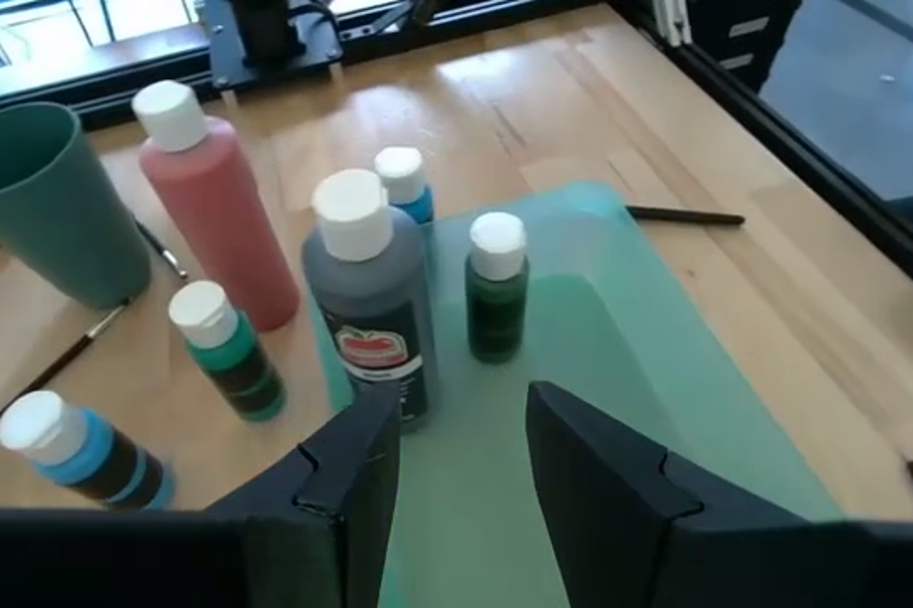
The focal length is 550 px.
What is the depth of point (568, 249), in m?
0.361
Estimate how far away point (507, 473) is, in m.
0.297
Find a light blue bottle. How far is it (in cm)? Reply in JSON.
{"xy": [87, 456], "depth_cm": 24.6}
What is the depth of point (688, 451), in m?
0.293
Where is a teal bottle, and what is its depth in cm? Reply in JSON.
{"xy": [224, 344], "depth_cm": 27.0}
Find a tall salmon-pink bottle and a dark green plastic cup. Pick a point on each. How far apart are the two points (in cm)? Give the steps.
Tall salmon-pink bottle: at (212, 202), depth ≈ 27.7 cm
Dark green plastic cup: at (36, 193), depth ≈ 29.9 cm
Difference in the image plane ≈ 10.6 cm
Depth difference = 29.9 - 27.7 = 2.2 cm
Straight-line distance = √(difference in the image plane² + depth difference²) = √(10.6² + 2.2²) = 10.8 cm
